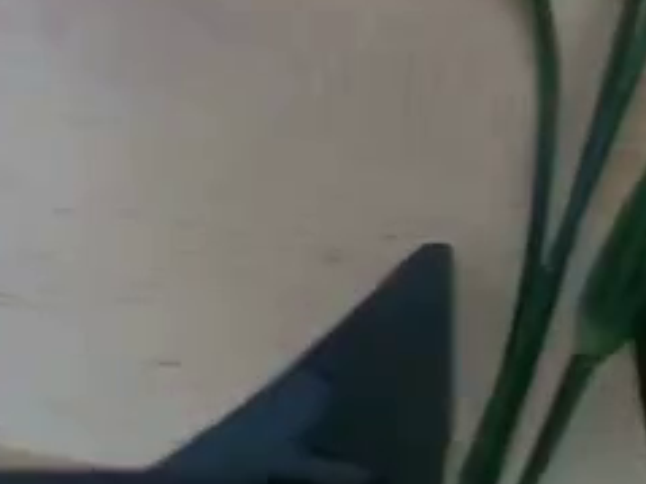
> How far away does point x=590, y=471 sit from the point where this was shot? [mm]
110
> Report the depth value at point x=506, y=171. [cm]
10.4
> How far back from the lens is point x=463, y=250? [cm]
10.7
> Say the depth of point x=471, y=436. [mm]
112
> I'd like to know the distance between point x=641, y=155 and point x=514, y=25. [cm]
2.2
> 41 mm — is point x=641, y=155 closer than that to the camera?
Nope.
